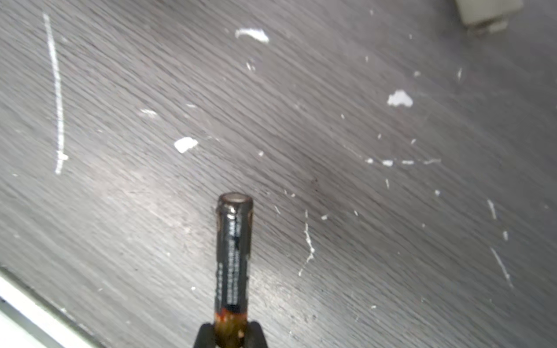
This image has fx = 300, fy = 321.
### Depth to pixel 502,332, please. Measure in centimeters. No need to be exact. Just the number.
17

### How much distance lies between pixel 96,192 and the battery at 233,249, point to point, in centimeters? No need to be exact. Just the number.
11

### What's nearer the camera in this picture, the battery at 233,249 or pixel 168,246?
battery at 233,249

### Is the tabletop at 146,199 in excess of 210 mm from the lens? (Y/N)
N

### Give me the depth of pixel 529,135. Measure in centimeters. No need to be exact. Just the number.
16

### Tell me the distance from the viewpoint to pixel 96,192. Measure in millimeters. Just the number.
147

